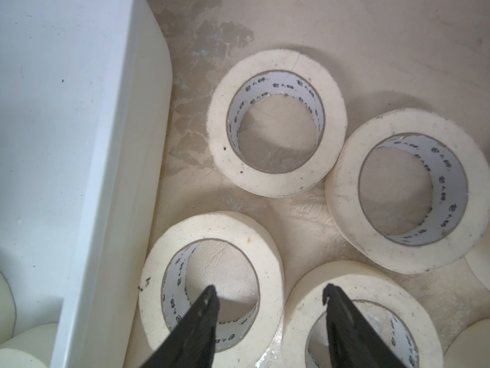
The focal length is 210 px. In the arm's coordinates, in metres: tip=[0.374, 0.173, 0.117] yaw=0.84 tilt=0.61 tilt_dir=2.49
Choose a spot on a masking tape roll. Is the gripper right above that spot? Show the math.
Masking tape roll: at (275, 72)
Going straight down, the gripper lands at: (278, 265)
Error right in the image ~ -0.004 m
Error up in the image ~ 0.145 m
Image right, in the arm's axes = (cos(yaw), sin(yaw)) = (cos(0.84), sin(0.84)) = (0.667, 0.745)
Image up, in the arm's axes = (-sin(yaw), cos(yaw)) = (-0.745, 0.667)
Move = error right * image right + error up * image up = -0.004 * (0.667, 0.745) + 0.145 * (-0.745, 0.667) = (-0.111, 0.094) m
Target = tip + move = (0.374, 0.173) + (-0.111, 0.094) = (0.263, 0.267) m
Length of the move = sqrt((-0.111)**2 + 0.094**2) = 0.145 m
Lined up (within 0.02 m)? 0.145 >= 0.02, so no
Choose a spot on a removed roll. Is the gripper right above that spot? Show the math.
Removed roll: at (412, 131)
Going straight down, the gripper lands at: (278, 265)
Error right in the image ~ 0.104 m
Error up in the image ~ 0.097 m
Image right, in the arm's axes = (cos(yaw), sin(yaw)) = (cos(0.84), sin(0.84)) = (0.667, 0.745)
Image up, in the arm's axes = (-sin(yaw), cos(yaw)) = (-0.745, 0.667)
Move = error right * image right + error up * image up = 0.104 * (0.667, 0.745) + 0.097 * (-0.745, 0.667) = (-0.003, 0.142) m
Target = tip + move = (0.374, 0.173) + (-0.003, 0.142) = (0.371, 0.315) m
Length of the move = sqrt((-0.003)**2 + 0.142**2) = 0.142 m
Lined up (within 0.02 m)? 0.142 >= 0.02, so no
